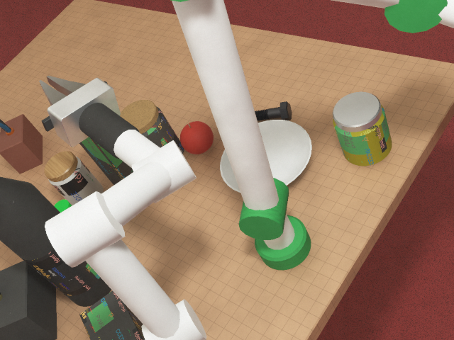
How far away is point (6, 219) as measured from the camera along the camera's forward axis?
0.81 m

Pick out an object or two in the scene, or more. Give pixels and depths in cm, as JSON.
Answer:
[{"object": "jar", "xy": [362, 128], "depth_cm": 89.4}]

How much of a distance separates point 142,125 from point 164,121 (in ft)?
0.16

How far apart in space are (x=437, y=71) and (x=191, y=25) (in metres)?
0.61

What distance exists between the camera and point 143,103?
1.07 meters

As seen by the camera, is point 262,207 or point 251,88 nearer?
point 262,207

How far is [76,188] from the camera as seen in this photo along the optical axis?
1.08 metres

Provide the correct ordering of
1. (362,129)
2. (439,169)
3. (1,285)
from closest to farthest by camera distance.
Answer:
(362,129) < (1,285) < (439,169)

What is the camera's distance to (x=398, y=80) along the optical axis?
105.4cm

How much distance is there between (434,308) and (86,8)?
3.977ft

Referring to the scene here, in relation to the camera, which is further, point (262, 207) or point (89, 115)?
point (262, 207)

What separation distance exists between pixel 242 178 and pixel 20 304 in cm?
42.9

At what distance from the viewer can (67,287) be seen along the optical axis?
0.94m

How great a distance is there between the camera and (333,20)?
2.32 m

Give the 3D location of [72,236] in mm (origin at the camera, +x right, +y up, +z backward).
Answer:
(-143, -61, -548)

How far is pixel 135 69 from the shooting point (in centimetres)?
136.9

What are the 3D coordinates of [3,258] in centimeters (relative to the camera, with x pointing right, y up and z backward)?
(-42.7, -16.8, -113.4)

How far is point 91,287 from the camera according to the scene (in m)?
0.96
